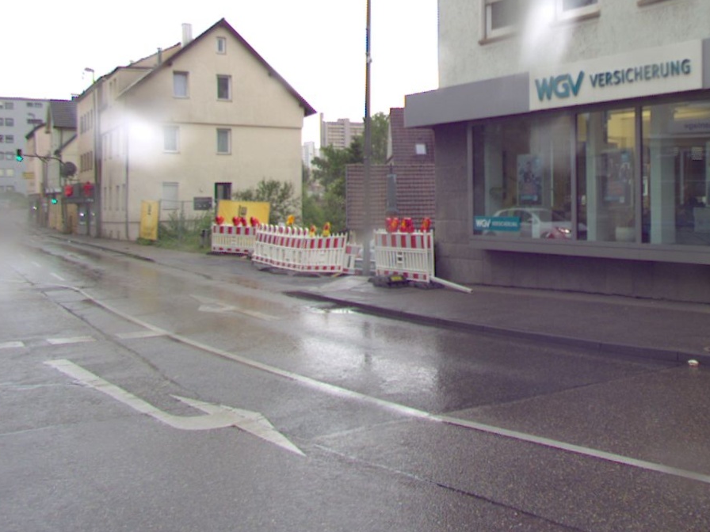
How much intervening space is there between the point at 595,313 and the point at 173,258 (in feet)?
69.7

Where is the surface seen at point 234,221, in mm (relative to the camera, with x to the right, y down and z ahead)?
(-4126, -1560, 28413)

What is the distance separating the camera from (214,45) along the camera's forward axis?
43341mm

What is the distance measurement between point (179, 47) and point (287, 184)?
13326mm

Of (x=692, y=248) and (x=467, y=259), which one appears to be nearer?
(x=692, y=248)

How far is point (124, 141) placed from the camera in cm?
4364

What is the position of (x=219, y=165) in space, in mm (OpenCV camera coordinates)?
(-7261, -5348, 43949)

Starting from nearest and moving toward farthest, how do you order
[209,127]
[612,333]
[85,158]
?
[612,333], [209,127], [85,158]

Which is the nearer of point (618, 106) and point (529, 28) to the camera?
point (618, 106)

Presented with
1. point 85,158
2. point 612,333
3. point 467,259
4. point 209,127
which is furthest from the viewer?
point 85,158

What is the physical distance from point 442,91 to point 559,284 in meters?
4.26

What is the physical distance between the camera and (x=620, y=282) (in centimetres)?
1220

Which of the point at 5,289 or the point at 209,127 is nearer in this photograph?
the point at 5,289

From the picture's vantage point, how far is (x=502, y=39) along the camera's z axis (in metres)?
14.1

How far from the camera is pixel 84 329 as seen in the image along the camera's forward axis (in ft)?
38.5

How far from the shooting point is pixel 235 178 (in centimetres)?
4434

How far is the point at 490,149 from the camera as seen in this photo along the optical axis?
14.7m

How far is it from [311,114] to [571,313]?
1419 inches

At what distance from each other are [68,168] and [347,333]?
45362 millimetres

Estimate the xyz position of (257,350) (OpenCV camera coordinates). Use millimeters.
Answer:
(-5273, 4450, 45166)

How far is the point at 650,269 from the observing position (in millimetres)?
11600

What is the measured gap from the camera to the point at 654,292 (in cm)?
1161

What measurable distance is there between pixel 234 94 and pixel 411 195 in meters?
12.4
